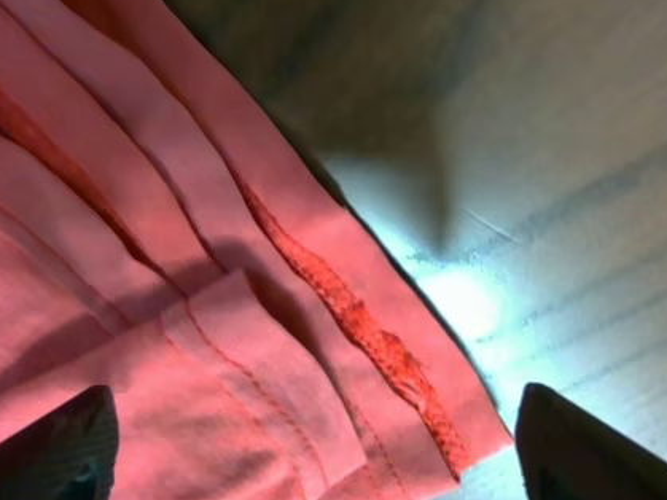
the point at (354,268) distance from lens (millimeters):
116
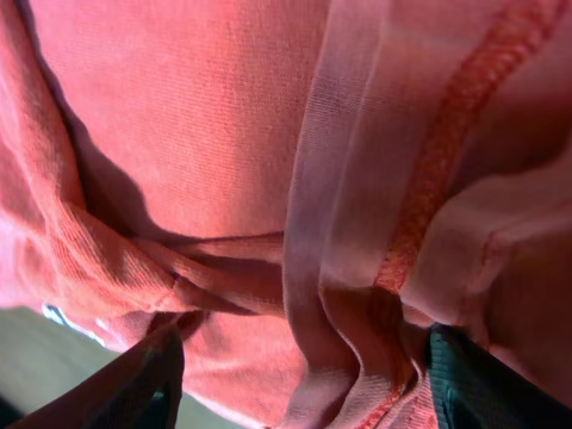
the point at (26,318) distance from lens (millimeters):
218
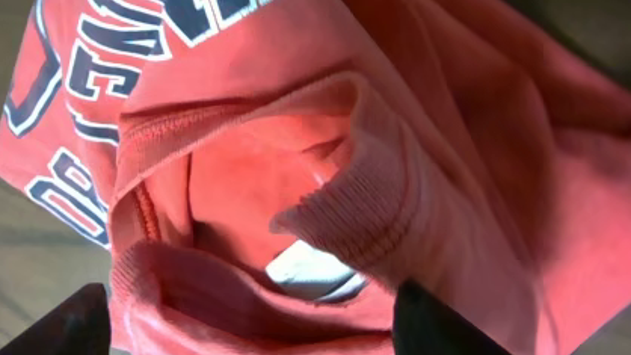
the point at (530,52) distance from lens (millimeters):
174
